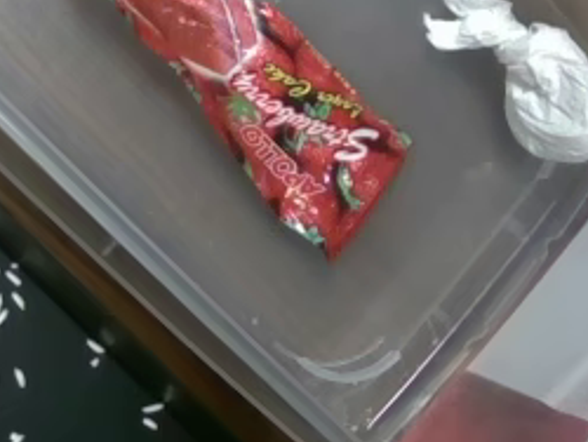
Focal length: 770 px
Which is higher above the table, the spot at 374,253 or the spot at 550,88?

spot at 550,88

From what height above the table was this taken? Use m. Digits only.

0.253

